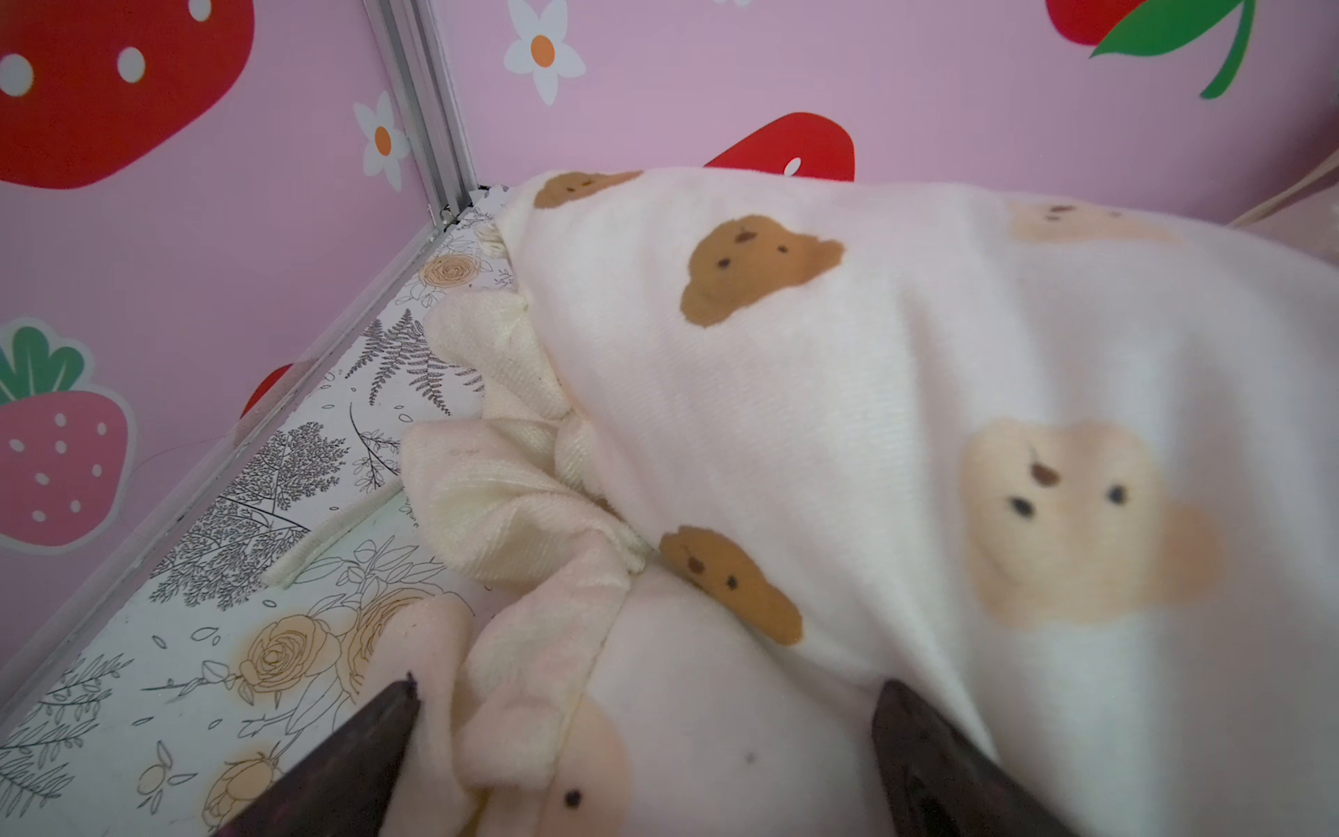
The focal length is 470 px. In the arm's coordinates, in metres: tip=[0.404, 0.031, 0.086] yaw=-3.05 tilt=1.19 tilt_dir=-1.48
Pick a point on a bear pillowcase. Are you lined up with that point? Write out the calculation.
Bear pillowcase: at (959, 420)
Going straight down, the gripper lands at: (656, 759)
Offset right in the picture ≈ 0.049 m
Offset up in the picture ≈ 0.026 m
Picture right, in the arm's axes = (cos(yaw), sin(yaw)) = (cos(-3.05), sin(-3.05)) = (-0.996, -0.091)
Picture up, in the arm's axes = (-sin(yaw), cos(yaw)) = (0.091, -0.996)
Move = offset right × picture right + offset up × picture up = 0.049 × (-0.996, -0.091) + 0.026 × (0.091, -0.996) = (-0.046, -0.030) m
New position = tip + move = (0.404, 0.031) + (-0.046, -0.030) = (0.358, 0.001) m
Distance to move = √((-0.046)² + (-0.030)²) = 0.055 m
Lined up (within 0.02 m)? 0.055 ≥ 0.02, so no
